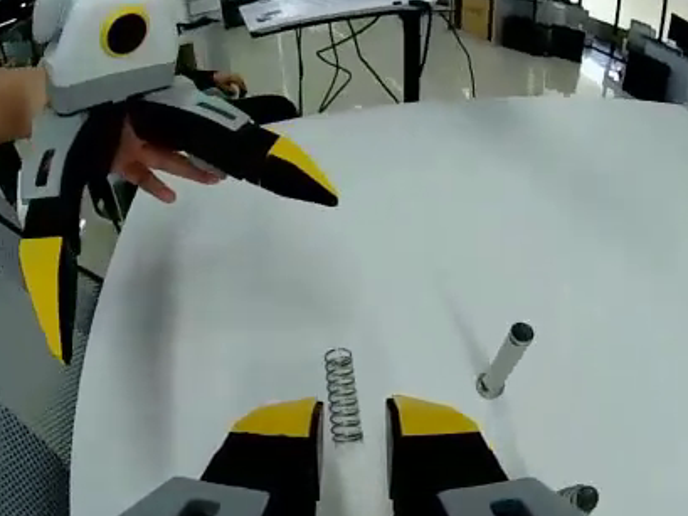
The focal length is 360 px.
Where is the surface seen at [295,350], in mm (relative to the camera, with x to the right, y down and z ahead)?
(-29, 55, 207)

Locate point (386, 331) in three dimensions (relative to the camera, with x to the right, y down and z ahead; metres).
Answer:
(0.026, 0.045, 0.213)

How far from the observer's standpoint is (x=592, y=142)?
384 millimetres

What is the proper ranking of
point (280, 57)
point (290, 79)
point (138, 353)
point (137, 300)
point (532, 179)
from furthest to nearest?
1. point (280, 57)
2. point (290, 79)
3. point (532, 179)
4. point (137, 300)
5. point (138, 353)

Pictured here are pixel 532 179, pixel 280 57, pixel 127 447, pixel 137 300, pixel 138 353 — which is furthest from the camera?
pixel 280 57

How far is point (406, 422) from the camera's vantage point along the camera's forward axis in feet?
0.295

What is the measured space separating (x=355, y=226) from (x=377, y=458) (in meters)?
0.179

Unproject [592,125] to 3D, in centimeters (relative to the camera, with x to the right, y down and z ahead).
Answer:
(38.5, -20.1, 42.3)

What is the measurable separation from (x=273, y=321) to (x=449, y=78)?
126.02 inches

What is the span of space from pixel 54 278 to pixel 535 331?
252mm

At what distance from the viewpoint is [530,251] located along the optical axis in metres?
0.251

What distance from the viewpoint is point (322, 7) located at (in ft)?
1.283

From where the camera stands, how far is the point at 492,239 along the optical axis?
0.263 m

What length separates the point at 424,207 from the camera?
29.7cm

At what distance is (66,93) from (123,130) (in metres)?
0.056

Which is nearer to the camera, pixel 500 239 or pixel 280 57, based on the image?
pixel 500 239

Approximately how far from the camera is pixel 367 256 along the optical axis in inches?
10.22

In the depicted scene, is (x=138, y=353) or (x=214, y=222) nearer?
(x=138, y=353)

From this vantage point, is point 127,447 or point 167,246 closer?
point 127,447

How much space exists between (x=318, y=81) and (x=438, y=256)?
2.668m

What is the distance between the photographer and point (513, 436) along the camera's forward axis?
15.6 cm

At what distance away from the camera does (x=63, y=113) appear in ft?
0.419

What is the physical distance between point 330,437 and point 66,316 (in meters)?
0.135
